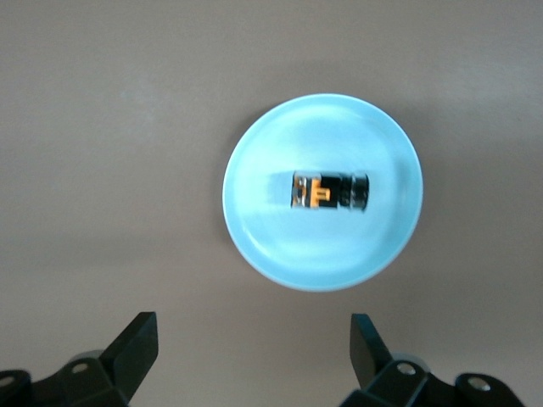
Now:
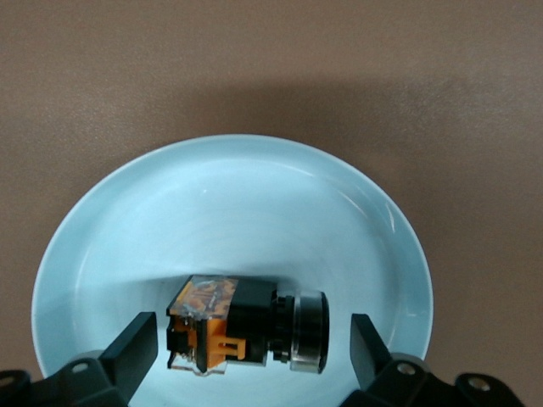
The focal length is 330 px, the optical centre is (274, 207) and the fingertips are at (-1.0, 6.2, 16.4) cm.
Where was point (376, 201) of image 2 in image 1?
[393, 131]
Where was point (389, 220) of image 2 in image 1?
[399, 141]
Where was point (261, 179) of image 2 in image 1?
[333, 119]
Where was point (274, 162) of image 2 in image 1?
[340, 110]
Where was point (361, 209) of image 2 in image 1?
[385, 135]
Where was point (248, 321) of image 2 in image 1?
[330, 183]
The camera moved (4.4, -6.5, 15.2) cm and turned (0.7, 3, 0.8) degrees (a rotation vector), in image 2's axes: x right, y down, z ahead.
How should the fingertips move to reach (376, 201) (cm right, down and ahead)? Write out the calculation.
Same point in image 1: (393, 131)
Lens distortion: small
Without the rotation = (393, 131) rotated by (-0.7, -3, -0.8) degrees = (373, 135)
Shift in y = 135 − 201 = -66 px
Pixels from centre = 135 − 207 = -72 px
Depth = (focal length × move down − pixels from centre × move ahead) ÷ shift = (330 × (-6.5) − (-72) × 15.2) ÷ (-66) = (-2145 − (-1094.4)) ÷ (-66) = -1050.6 ÷ (-66) = 15.9 cm
Right of the camera = (x − centre x) × depth ÷ focal length = (376 − 274) × 15.9 ÷ 330 = 4.9 cm
Down from the camera = (y − centre y) × depth ÷ focal length = (201 − 207) × 15.9 ÷ 330 = -0.3 cm
Offset = (right, down, depth) − fingertips = (4.9, -0.3, 15.9) − (-1.0, 6.2, 16.4) = (5.9, -6.5, -0.5) cm
If I closed now, would that point be between the fingertips? no
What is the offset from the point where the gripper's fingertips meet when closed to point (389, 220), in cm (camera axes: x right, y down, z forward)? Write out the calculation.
Same point in image 1: (399, 141)
Lens distortion: small
Without the rotation = (399, 141) rotated by (-0.7, -3, -0.8) degrees = (378, 145)
Shift in y = 145 − 220 = -75 px
Pixels from centre = 145 − 207 = -62 px
Depth = (focal length × move down − pixels from centre × move ahead) ÷ shift = (330 × (-6.5) − (-62) × 15.2) ÷ (-75) = (-2145 − (-942.4)) ÷ (-75) = -1202.6 ÷ (-75) = 16.0 cm
Right of the camera = (x − centre x) × depth ÷ focal length = (389 − 274) × 16.0 ÷ 330 = 5.6 cm
Down from the camera = (y − centre y) × depth ÷ focal length = (220 − 207) × 16.0 ÷ 330 = 0.6 cm
Offset = (right, down, depth) − fingertips = (5.6, 0.6, 16.0) − (-1.0, 6.2, 16.4) = (6.6, -5.6, -0.4) cm
If I closed now, would that point be between the fingertips? no
